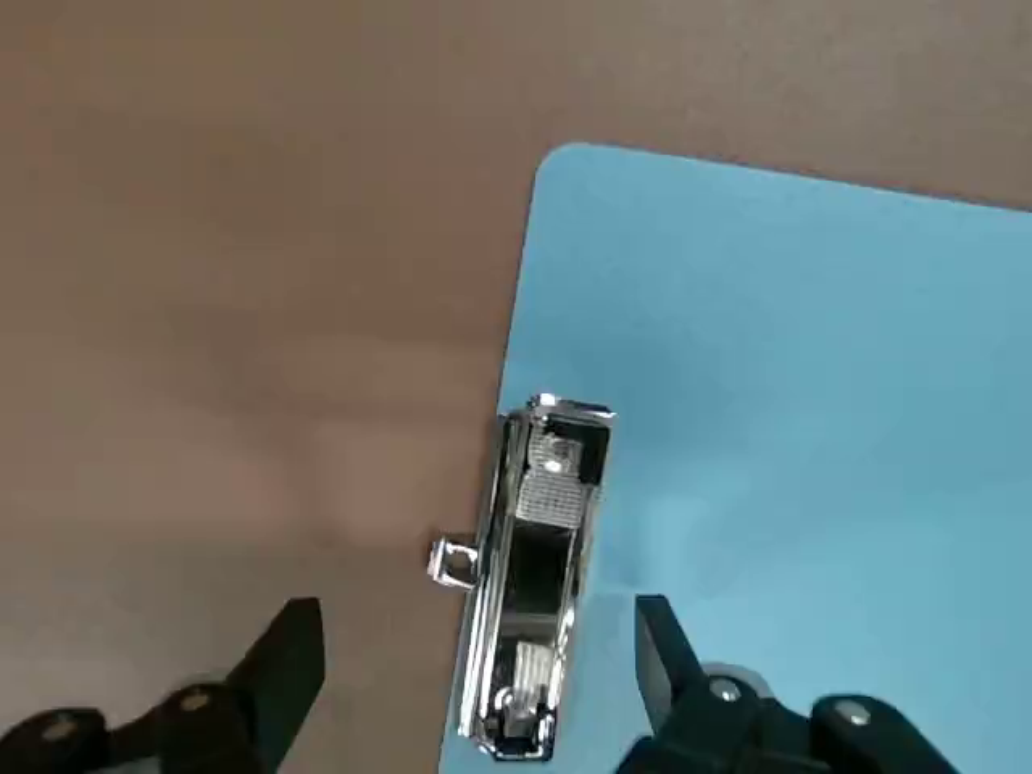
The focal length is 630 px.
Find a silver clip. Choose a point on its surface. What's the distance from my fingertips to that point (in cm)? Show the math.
Where the fingertips would meet: at (483, 608), depth ≈ 15.6 cm
Silver clip: at (524, 568), depth ≈ 15.6 cm
Forward = object depth - fingertip depth = 15.6 - 15.6 = 0.0 cm
Right of the fingertips ≈ 1.0 cm
Down from the fingertips ≈ -1.0 cm
Total distance = √(forward² + right² + down²) = √(0.0² + 1.0² + (-1.0)²) = 1.4 cm
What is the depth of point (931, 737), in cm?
16.4
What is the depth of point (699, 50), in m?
0.142
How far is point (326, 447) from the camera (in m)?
0.162
